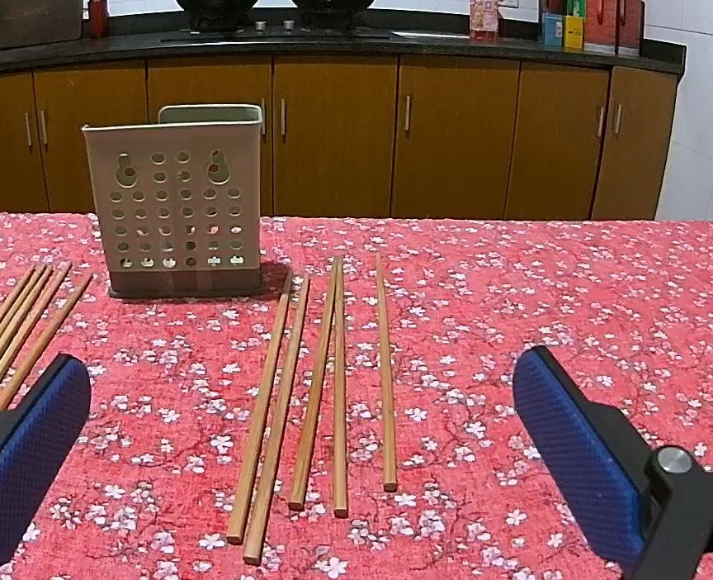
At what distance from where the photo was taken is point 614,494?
74mm

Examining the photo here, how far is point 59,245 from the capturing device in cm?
46.1

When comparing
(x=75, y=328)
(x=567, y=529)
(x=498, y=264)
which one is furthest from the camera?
(x=498, y=264)

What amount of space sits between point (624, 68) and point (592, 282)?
1534mm

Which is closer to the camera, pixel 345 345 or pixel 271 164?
pixel 345 345

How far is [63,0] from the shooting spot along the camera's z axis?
155.2 centimetres

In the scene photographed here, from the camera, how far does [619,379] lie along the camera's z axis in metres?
0.338

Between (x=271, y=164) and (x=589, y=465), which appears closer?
(x=589, y=465)

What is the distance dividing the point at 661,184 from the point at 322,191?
1.426m

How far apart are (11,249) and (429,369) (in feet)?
1.397

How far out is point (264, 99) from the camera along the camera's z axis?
4.685ft

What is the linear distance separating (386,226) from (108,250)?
11.67 inches

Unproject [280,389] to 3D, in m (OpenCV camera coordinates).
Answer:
(-0.047, 0.064, 0.317)

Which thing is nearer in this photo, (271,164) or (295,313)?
(295,313)

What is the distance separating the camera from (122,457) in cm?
25.5

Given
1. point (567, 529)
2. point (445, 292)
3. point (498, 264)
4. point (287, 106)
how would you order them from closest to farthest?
point (567, 529), point (445, 292), point (498, 264), point (287, 106)

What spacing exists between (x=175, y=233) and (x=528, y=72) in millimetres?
1505

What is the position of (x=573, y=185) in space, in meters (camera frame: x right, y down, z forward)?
(0.823, -0.362, 1.761)

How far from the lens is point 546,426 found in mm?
103

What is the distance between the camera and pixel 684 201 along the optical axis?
172.1 centimetres

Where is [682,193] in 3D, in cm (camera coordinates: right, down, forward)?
(132.6, -32.5, 172.9)

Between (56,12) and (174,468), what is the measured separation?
6.844ft

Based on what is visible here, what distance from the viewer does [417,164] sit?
161.9cm
